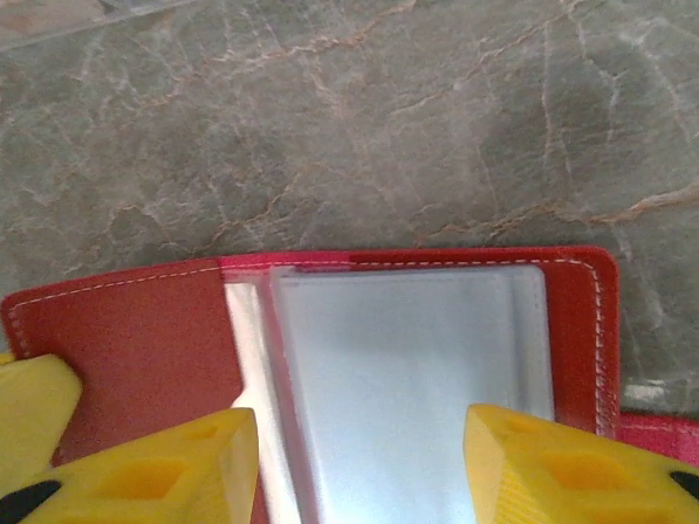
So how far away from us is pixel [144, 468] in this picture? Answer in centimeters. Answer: 7.2
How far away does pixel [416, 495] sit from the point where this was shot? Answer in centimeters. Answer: 12.3
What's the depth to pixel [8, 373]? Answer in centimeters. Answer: 11.7
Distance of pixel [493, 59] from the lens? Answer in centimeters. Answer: 9.2
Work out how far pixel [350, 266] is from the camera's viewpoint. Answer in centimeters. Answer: 11.6
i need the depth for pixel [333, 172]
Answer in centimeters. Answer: 11.4
